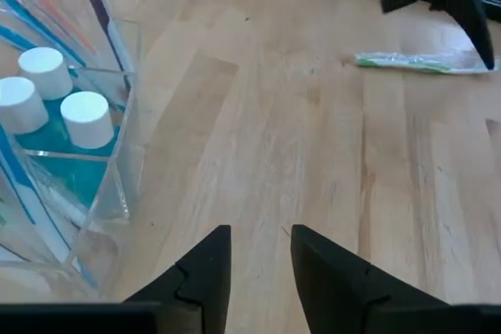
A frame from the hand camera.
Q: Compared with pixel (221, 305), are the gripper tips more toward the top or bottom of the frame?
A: The gripper tips are nearer the top of the frame than pixel (221, 305).
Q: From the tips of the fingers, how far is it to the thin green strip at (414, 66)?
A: Estimated at 37.9 centimetres.
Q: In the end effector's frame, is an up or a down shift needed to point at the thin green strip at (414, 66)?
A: Move up.
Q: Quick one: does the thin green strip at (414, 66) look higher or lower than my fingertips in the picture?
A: In the picture, the thin green strip at (414, 66) appears higher than the fingertips.
